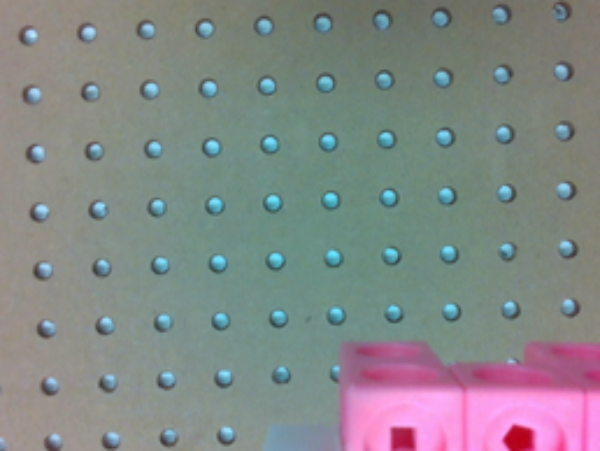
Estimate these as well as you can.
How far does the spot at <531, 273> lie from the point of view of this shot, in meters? 0.306 m.
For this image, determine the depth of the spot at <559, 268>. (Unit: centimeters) 30.5 cm.
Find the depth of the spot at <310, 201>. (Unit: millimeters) 309 mm.
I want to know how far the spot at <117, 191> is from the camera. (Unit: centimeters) 31.4 cm.
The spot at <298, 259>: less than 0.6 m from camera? Yep.
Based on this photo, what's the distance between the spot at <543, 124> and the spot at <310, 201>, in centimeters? 10.5 cm.
